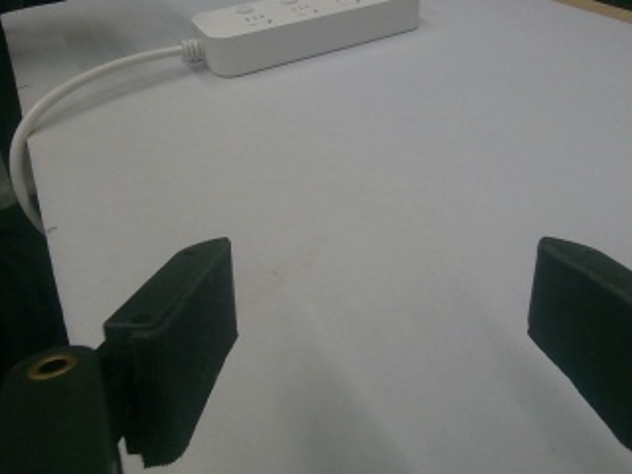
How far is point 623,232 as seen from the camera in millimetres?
199

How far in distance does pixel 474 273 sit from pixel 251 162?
0.465 ft

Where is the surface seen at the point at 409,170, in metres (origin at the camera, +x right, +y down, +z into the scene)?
(0.054, -0.038, 0.242)

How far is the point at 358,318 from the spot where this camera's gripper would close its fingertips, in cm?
6.7

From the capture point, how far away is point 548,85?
30.5 centimetres

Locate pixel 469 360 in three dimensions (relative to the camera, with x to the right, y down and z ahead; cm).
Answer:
(5.8, 4.6, 15.8)

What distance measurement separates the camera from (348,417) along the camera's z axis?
14.6 cm

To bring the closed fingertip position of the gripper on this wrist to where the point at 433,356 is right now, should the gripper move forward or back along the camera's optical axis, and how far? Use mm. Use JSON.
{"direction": "forward", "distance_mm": 48}

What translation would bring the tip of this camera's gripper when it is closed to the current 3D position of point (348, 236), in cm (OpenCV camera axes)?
(0.2, -0.9, 9.7)

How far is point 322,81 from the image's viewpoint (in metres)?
0.327

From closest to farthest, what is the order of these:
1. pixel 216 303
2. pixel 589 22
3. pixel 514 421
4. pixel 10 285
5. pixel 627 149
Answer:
pixel 216 303 → pixel 514 421 → pixel 627 149 → pixel 10 285 → pixel 589 22

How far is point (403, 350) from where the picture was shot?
6.41 inches

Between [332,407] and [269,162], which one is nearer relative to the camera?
[332,407]

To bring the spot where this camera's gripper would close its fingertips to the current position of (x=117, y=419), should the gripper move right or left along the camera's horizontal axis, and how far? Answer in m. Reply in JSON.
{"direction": "left", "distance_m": 0.044}

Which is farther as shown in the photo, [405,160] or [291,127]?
[291,127]

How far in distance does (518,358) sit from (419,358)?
0.037 metres

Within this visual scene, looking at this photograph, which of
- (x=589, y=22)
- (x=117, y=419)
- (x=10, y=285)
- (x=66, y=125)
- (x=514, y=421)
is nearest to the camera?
(x=117, y=419)

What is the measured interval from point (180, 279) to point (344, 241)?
131mm

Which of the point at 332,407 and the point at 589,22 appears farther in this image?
the point at 589,22

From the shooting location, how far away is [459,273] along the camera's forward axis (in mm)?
188

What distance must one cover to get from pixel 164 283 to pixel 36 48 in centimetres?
43.7

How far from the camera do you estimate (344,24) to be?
1.168 feet

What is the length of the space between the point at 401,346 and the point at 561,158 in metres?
0.161

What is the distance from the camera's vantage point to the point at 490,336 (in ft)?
0.538

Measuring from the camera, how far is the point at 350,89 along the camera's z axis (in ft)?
1.037

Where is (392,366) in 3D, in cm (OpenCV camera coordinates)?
(2.9, 4.8, 15.8)

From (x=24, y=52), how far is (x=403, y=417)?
0.449m
